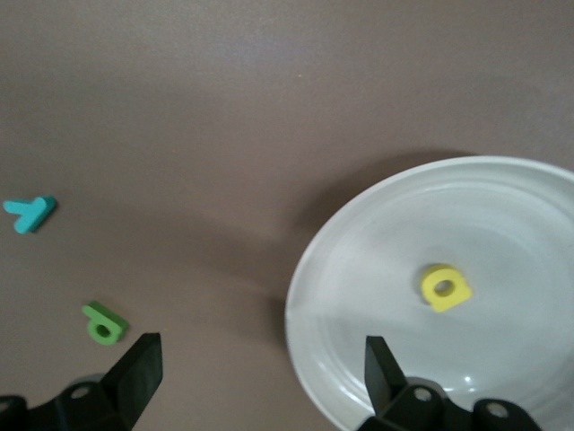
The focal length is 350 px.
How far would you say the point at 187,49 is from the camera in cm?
19.6

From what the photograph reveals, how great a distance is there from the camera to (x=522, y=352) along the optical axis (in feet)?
0.693

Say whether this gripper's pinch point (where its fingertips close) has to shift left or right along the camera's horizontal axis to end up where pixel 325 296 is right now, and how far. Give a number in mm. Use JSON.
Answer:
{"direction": "right", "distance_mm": 33}

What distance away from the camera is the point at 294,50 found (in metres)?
0.188

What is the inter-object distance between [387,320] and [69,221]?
22.4 cm

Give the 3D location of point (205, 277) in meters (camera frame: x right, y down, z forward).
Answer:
(-0.056, 0.041, 0.234)

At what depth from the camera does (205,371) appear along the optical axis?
256 millimetres

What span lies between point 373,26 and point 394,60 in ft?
0.067

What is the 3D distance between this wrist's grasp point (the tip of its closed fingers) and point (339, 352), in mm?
82

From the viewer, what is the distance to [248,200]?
0.705 feet

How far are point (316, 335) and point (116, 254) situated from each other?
14.7 centimetres

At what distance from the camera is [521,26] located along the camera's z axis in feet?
0.558

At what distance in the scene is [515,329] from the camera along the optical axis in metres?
0.208

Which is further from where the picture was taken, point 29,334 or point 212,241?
point 29,334

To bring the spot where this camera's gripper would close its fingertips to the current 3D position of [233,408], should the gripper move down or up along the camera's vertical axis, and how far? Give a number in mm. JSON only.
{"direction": "down", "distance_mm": 85}

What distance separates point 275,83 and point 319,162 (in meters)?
0.050

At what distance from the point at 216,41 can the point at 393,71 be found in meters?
0.098

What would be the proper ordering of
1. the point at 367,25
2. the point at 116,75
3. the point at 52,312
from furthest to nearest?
the point at 52,312 → the point at 116,75 → the point at 367,25

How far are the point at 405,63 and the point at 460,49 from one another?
0.090ft

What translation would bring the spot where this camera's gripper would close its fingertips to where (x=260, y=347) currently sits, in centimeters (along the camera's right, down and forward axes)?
(-0.9, 3.1, 7.9)

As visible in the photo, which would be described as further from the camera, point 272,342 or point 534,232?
point 272,342

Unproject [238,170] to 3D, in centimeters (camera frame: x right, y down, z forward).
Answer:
(-3.1, -2.8, 21.1)

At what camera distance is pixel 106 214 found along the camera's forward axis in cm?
23.3

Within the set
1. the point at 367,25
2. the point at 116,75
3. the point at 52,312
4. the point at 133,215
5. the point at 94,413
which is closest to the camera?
the point at 94,413

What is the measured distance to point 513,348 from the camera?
211 mm

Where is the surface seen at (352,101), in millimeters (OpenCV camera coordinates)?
(35, -64, 190)

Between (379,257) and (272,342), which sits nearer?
(379,257)
